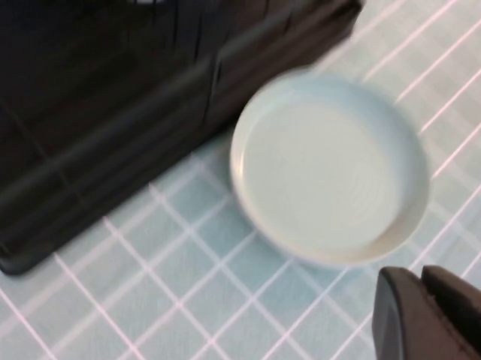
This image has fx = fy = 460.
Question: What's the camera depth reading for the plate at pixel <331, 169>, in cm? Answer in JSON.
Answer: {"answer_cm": 43.7}

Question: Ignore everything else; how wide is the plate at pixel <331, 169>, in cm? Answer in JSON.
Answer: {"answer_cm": 18.4}

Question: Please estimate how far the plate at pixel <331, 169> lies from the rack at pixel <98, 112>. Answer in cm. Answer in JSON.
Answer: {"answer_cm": 22.3}

